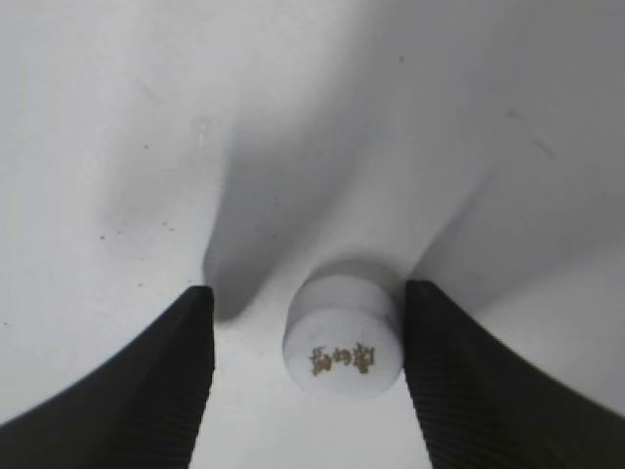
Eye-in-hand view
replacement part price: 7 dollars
What's the straight distance from pixel (286,136) over to the cap at (344,342)?
Answer: roughly 4.8 centimeters
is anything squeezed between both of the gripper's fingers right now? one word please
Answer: no
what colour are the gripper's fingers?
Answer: black
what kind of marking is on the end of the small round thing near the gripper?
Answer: small gold marks
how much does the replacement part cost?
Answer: 7 dollars
